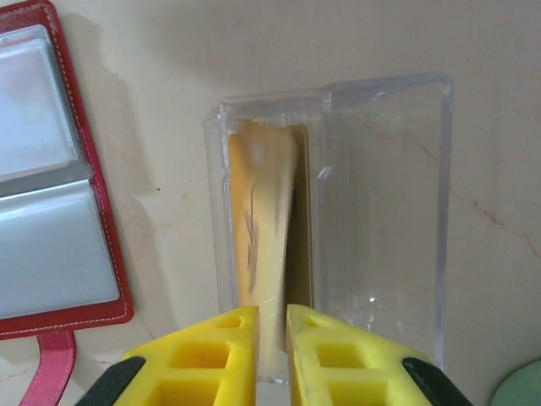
Question: Which of pixel column 330, row 196 and pixel column 254, row 160 is at the greater distance from the camera? Reply in plain English.
Answer: That's pixel column 330, row 196.

Question: Compute the depth of pixel column 271, row 76 in camera coordinates. Reply in plain English.
Answer: I'd estimate 149 mm.

Question: distance from camera to pixel column 453, row 331? Reply in plain English.
Answer: I'd say 160 mm.

Question: Estimate the distance between the camera and pixel column 396, row 249. Reply in plain English.
Answer: 155 mm or so.

